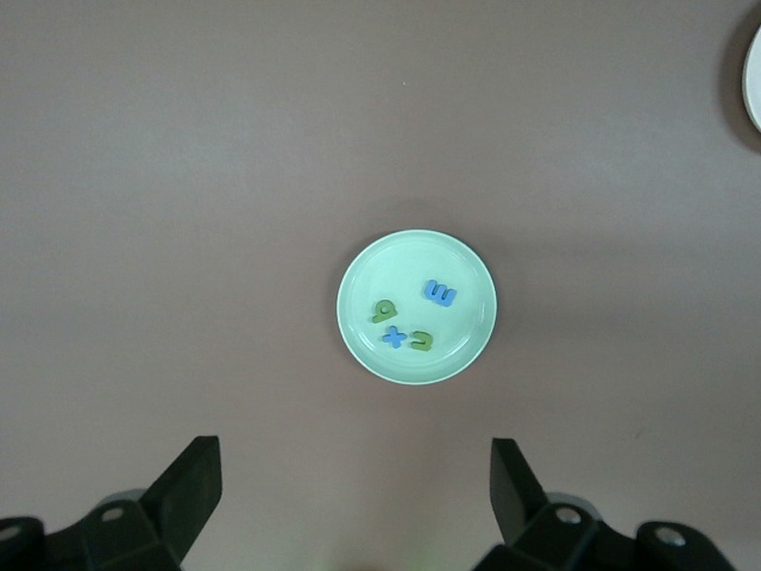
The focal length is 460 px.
1. how wide would u say the green plate is
Measure in millimeters. Leave out the unit.
200
2. How far does the green plate lie from the point of view of this shot? Measure in millimeters. Leave out the unit.
586
